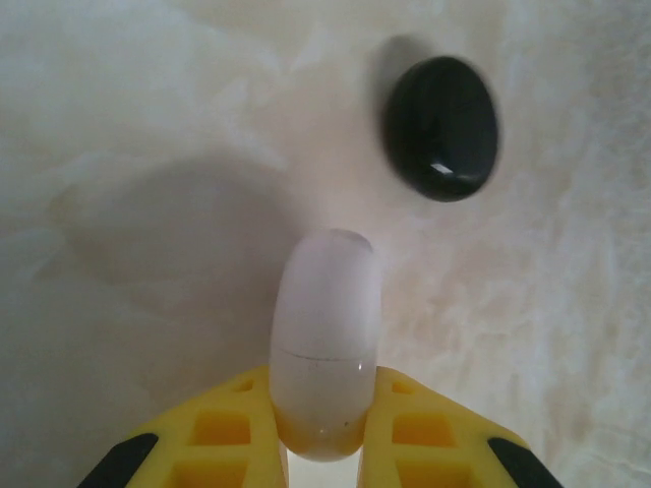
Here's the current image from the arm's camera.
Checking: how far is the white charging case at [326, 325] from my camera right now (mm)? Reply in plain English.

The z-distance from the camera to the white charging case at [326, 325] is 69mm.

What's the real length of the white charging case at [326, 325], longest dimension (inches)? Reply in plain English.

Tip to tip, the white charging case at [326, 325] measures about 1.7in.

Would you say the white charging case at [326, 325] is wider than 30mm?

No.

